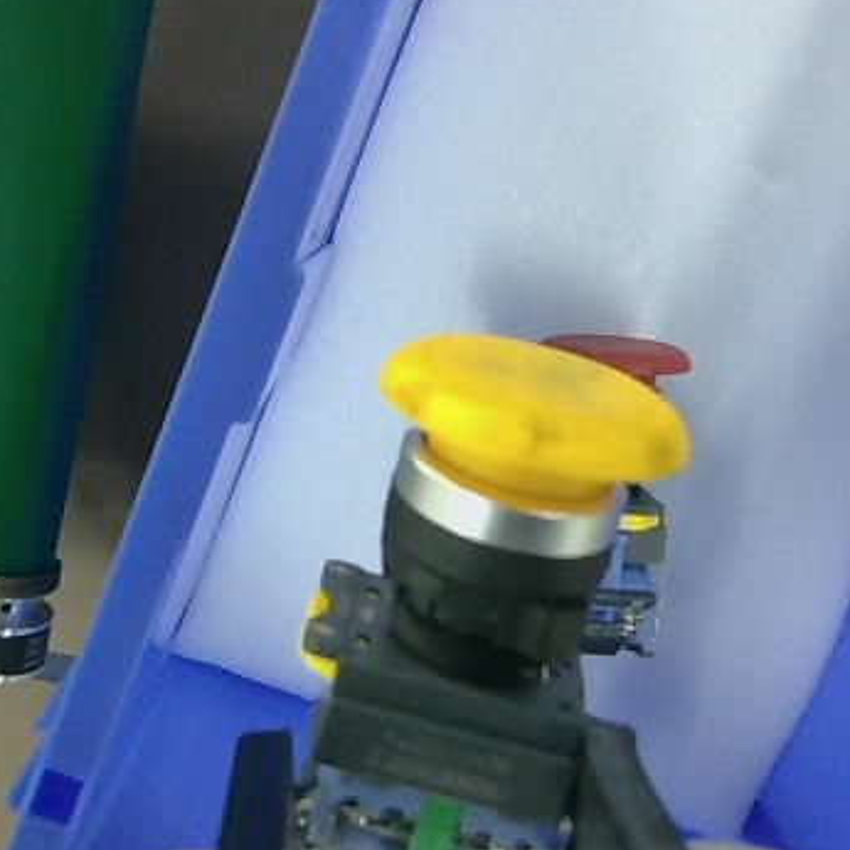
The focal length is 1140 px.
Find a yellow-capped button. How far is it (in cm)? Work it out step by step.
Pixel: (533, 425)
Edge pixels: (381, 383), (677, 467)
Apparent size = √((677 - 381)² + (467 - 383)²) = 308 px
Physical size ≈ 4.0 cm
Depth = focal length · physical size / apparent size = 1140 · 4.0 / 308 = 14.8 cm
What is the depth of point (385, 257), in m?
0.29
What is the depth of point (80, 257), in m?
0.27
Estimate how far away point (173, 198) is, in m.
0.31
